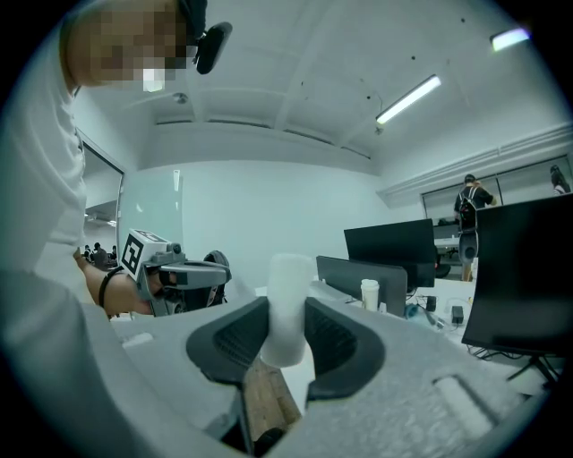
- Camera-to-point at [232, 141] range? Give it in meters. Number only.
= 2.10
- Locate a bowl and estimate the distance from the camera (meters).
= not found
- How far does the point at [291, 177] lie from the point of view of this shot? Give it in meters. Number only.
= 2.29
